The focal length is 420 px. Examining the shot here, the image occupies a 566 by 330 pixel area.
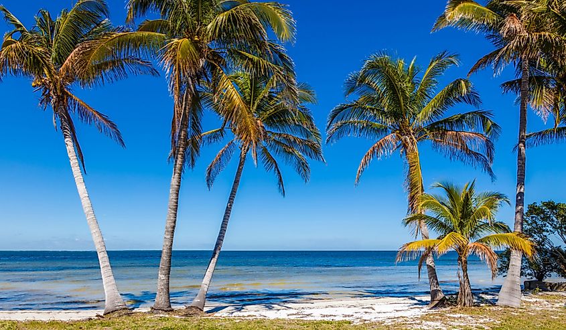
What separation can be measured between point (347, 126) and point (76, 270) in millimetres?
34492

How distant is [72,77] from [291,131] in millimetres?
6550

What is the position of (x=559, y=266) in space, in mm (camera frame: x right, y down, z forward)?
(10566, 3863, 16062)

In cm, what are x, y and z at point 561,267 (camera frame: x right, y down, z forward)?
(1060, 390, 1599)

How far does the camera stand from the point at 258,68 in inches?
426

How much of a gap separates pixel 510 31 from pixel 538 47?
0.82 m

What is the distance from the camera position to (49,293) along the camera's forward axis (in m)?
20.1

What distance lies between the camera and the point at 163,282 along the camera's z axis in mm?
10391

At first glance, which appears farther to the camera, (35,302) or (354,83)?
(35,302)

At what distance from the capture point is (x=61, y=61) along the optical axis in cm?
1080

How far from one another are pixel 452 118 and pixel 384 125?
6.90 ft

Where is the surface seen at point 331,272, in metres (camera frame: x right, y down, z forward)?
(4.65, 10.20, 40.03)

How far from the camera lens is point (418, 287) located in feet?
75.3

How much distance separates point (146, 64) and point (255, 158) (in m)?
4.87

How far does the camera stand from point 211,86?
1150 centimetres

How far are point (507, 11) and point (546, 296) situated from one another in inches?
357

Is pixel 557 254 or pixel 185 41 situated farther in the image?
pixel 557 254

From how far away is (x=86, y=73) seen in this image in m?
10.4

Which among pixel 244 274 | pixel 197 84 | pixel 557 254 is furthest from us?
pixel 244 274

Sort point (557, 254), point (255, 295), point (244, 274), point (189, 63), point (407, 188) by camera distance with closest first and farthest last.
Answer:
1. point (189, 63)
2. point (407, 188)
3. point (557, 254)
4. point (255, 295)
5. point (244, 274)

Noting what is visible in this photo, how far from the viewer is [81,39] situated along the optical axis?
36.3 ft

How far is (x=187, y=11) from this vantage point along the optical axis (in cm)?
1002
